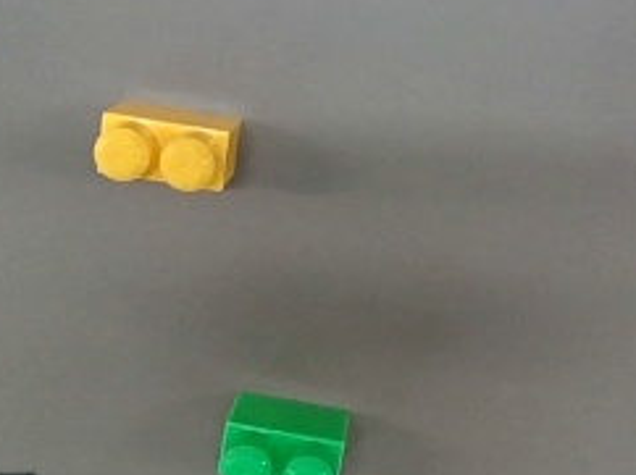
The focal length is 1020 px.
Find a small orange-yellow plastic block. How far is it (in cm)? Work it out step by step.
Position in the image: (172, 145)
Edges: (99, 136), (234, 157)
Span in the image = sqrt((234 - 99)^2 + (157 - 136)^2) = 137 px
True span: about 6.4 cm
Depth = focal length * true span / span in the image = 1020 * 6.4 / 137 = 47.6 cm
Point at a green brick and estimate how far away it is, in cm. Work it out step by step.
Position in the image: (282, 444)
Edges: (225, 439), (342, 458)
Span in the image = sqrt((342 - 225)^2 + (458 - 439)^2) = 119 px
True span: about 6.1 cm
Depth = focal length * true span / span in the image = 1020 * 6.1 / 119 = 52.3 cm
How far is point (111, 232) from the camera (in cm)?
54.3
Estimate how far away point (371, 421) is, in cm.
56.2
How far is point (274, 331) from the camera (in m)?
0.553
